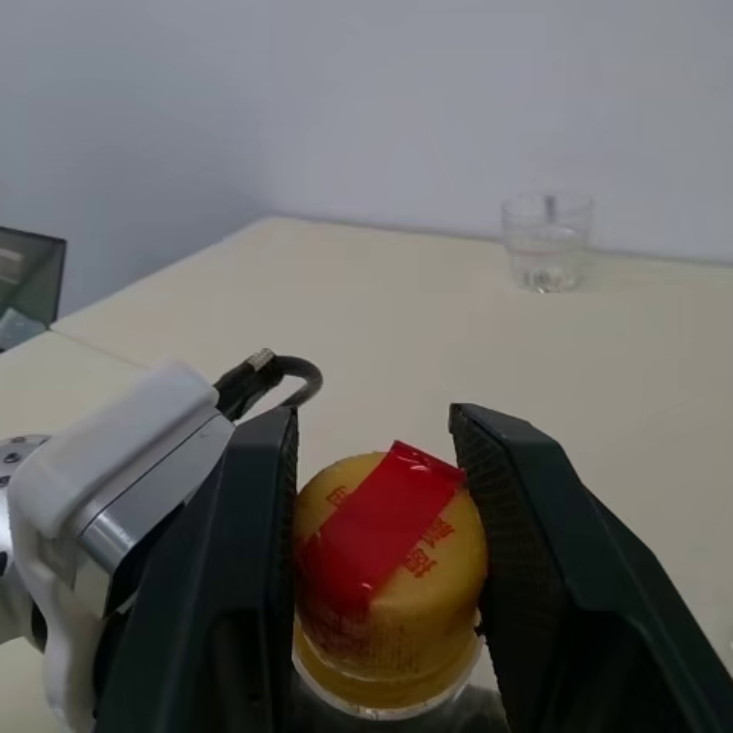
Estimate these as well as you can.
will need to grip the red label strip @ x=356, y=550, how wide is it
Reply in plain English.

The breadth of the red label strip @ x=356, y=550 is about 1 cm.

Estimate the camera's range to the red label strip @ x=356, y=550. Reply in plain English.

Judging by eye, the red label strip @ x=356, y=550 is 8 cm from the camera.

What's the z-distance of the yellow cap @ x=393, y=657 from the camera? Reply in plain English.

The yellow cap @ x=393, y=657 sits 8 cm from the camera.

